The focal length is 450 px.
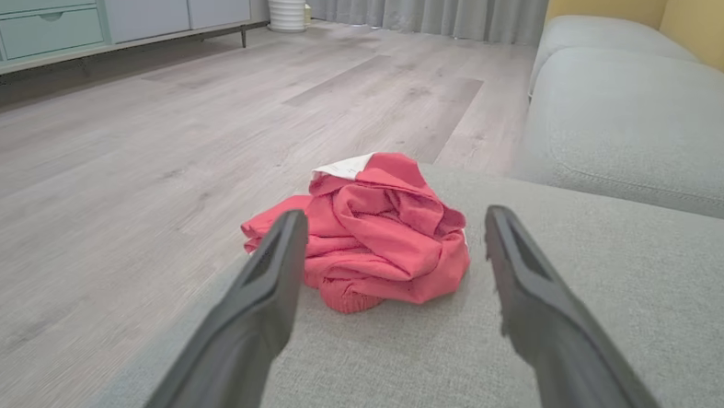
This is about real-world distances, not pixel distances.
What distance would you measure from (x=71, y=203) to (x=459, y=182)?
1053 mm

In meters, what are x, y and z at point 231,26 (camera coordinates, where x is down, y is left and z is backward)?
(-1.037, 0.759, -2.621)

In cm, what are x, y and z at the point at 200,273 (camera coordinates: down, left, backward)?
(13.8, 32.2, -92.8)

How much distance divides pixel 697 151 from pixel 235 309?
2.572ft

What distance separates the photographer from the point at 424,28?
3.806 metres

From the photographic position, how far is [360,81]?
2267 mm

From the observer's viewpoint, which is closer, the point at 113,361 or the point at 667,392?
the point at 667,392

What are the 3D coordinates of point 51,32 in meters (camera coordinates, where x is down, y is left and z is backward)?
(-0.654, 1.182, -1.730)

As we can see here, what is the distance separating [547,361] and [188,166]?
1.394 metres

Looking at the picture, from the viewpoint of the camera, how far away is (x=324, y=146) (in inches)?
59.70

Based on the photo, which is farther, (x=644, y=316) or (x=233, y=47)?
(x=233, y=47)

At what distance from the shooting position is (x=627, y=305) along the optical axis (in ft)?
1.030

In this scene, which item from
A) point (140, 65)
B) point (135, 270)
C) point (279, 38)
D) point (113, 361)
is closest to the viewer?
point (113, 361)

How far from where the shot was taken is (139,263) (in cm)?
94.8

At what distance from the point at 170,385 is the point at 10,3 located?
205.6cm

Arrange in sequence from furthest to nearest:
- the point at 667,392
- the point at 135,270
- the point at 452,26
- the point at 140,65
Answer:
the point at 452,26
the point at 140,65
the point at 135,270
the point at 667,392

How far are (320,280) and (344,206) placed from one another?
0.176 ft

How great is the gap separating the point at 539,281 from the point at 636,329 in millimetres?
274

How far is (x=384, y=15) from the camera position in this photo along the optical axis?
3.886 meters

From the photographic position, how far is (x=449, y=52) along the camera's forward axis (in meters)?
3.071

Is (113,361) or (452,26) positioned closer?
(113,361)

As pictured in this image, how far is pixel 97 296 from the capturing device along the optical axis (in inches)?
34.03

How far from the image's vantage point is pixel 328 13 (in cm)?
406.4
